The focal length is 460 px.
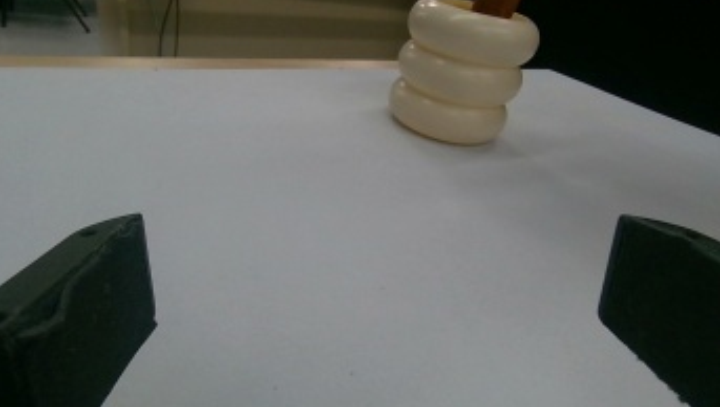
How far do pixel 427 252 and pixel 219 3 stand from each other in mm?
1513

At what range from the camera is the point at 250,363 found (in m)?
0.163

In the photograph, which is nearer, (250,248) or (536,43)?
(250,248)

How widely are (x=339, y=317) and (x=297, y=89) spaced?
29.1 centimetres

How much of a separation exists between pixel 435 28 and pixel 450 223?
0.163 metres

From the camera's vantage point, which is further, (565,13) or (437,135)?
(565,13)

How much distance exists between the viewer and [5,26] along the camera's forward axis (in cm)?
262.3

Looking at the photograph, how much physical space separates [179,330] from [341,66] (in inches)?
18.68

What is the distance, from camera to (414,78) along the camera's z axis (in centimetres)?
37.6

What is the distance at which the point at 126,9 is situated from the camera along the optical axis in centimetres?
137.5

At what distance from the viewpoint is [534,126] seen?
0.479 metres

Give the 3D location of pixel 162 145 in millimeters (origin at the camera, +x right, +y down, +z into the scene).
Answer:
(-128, -37, 287)

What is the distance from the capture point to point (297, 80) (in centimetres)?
45.8

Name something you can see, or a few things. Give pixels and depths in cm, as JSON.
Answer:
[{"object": "cup", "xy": [462, 70], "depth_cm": 35.7}]

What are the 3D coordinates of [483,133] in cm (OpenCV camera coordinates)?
(10.0, -5.7, 38.1)

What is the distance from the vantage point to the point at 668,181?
0.422m

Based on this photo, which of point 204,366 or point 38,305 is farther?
point 204,366

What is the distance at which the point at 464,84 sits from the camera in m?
0.359
